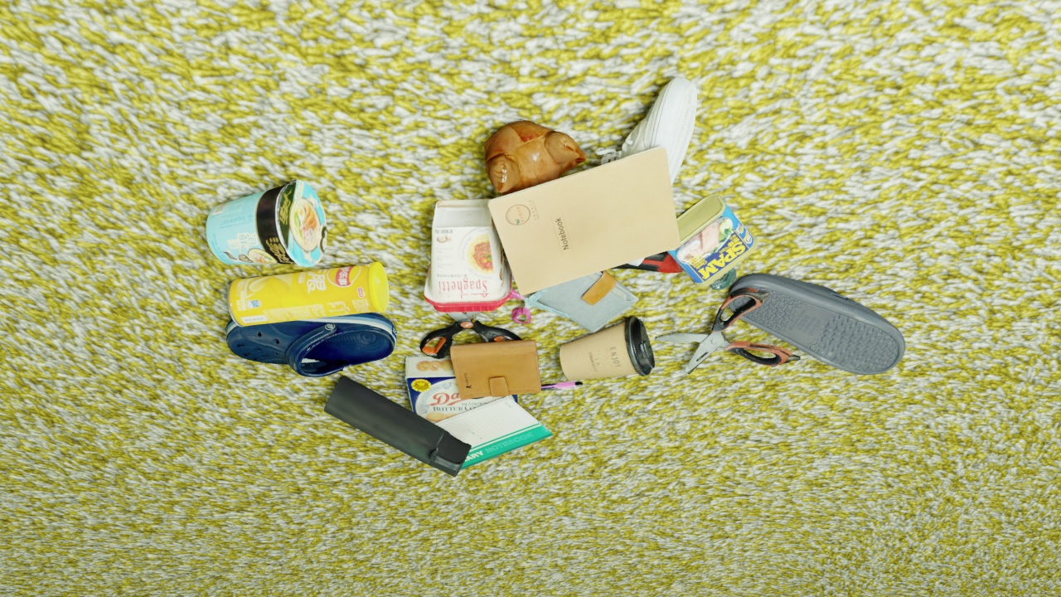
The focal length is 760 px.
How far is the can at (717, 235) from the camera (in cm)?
101.3
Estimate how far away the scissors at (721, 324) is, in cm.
115.5
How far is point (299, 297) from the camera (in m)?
1.040
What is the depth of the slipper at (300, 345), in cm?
114.9
